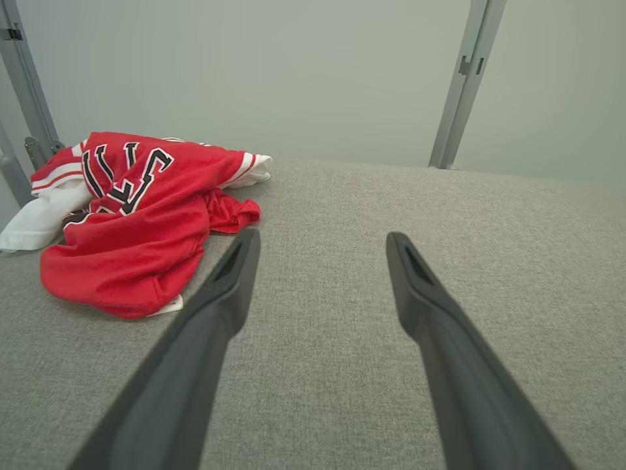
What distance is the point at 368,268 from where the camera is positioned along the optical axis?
27.2cm

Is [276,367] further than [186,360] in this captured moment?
Yes

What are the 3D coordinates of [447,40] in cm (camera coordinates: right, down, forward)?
(27.4, -39.8, 62.9)

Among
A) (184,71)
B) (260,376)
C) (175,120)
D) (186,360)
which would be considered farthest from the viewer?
(175,120)

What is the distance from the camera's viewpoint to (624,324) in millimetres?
240

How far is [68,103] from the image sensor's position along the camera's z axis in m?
0.719

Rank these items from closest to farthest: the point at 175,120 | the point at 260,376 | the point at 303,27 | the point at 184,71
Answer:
the point at 260,376 → the point at 303,27 → the point at 184,71 → the point at 175,120

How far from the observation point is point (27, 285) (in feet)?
0.811

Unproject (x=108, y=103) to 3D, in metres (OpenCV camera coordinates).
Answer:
(-0.477, -0.307, 0.718)

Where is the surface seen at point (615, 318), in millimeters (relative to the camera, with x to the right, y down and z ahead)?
(240, 67, 244)

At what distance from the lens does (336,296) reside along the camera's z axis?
248mm

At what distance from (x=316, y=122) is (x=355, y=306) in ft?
1.916

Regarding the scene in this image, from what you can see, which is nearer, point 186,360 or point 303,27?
point 186,360

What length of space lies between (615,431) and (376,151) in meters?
0.667

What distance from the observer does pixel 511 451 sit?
5.2 cm

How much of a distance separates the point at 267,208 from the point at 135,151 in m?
0.133

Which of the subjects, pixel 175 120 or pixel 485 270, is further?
pixel 175 120

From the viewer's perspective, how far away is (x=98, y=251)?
0.784ft

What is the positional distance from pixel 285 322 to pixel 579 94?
0.857m

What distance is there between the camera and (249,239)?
0.096 metres

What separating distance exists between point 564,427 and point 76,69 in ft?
3.172

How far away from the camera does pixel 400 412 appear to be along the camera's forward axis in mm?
189

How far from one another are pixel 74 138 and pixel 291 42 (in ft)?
1.925
